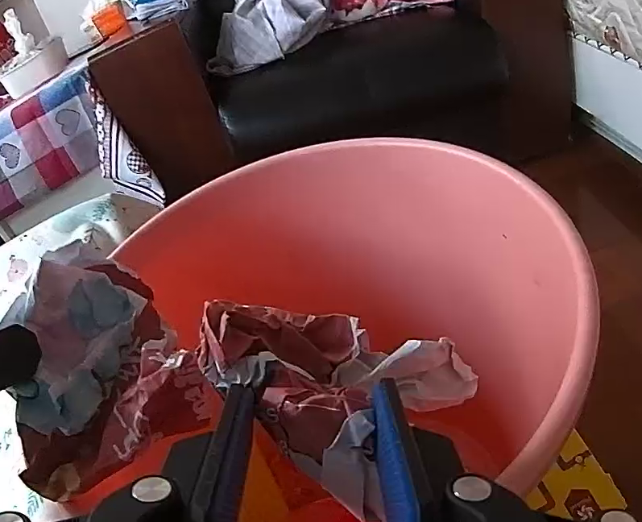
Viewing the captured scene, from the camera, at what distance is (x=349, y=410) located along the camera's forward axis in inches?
4.49

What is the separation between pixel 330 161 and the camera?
258mm

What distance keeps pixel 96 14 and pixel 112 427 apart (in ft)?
4.167

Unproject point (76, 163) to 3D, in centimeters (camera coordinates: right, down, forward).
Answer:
(-49.1, -19.8, 90.4)

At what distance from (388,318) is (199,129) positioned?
0.685 meters

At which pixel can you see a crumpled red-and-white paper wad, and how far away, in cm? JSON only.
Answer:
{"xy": [300, 358], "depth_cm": 13.6}

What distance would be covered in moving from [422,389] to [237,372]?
0.168 ft

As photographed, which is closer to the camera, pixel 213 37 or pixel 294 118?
pixel 294 118

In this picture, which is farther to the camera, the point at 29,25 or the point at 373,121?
the point at 29,25

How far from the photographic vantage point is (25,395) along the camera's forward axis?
144 millimetres

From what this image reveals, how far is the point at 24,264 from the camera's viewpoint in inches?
13.88

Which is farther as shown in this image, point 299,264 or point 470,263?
point 299,264

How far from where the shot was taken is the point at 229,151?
2.916 ft

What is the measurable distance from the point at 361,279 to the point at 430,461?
7.62 inches

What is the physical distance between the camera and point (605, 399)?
61.1 cm

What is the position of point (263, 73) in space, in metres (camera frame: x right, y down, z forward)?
(-0.106, -0.352, 0.884)

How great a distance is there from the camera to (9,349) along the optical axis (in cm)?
13.8

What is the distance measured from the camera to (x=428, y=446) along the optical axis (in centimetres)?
9.2
